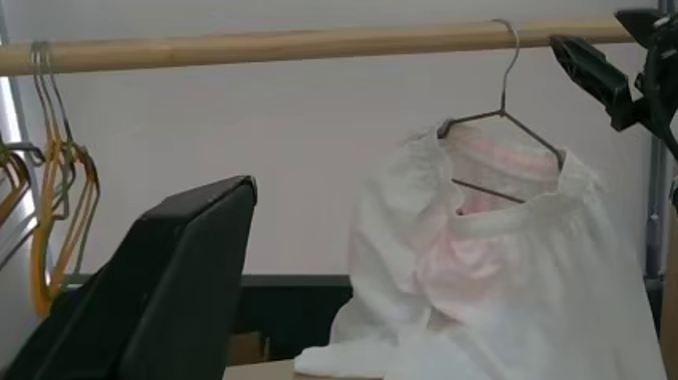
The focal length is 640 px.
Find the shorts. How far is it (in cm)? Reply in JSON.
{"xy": [517, 326], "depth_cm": 60.2}
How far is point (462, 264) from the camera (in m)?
0.65
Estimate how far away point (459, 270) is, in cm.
65.3
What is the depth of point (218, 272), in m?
0.09
